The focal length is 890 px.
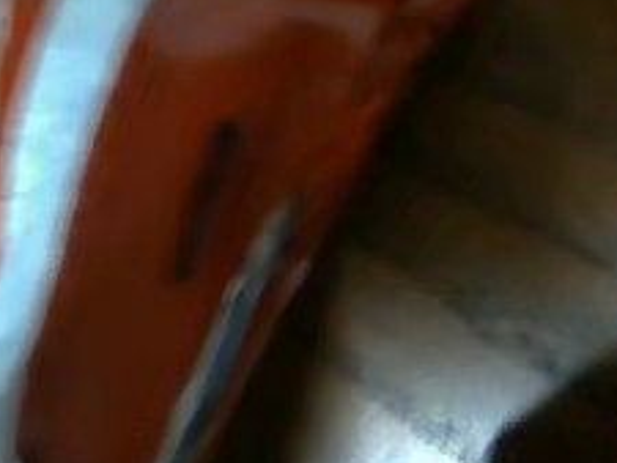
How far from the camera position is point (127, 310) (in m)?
0.08

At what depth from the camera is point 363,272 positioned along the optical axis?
3.90 inches

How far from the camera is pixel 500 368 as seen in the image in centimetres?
9.5

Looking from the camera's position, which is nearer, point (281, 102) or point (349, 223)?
point (281, 102)

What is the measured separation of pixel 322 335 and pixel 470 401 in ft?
0.06

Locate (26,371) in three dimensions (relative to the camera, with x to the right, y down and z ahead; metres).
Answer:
(-0.028, 0.014, 0.084)

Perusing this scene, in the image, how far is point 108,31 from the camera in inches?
3.13

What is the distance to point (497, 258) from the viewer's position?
92mm

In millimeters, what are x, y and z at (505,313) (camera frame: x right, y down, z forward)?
(19, 8, 93)

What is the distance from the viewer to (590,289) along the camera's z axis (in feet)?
0.29

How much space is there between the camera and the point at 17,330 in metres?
0.08

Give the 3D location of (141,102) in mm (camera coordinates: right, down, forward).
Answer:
(-15, -12, 79)

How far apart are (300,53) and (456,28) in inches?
0.73

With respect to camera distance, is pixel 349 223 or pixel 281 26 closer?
pixel 281 26

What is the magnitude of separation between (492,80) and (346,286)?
0.090ft

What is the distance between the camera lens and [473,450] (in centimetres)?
9.9

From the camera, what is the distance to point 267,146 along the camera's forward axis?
3.02 inches

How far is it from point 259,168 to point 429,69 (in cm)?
2.3
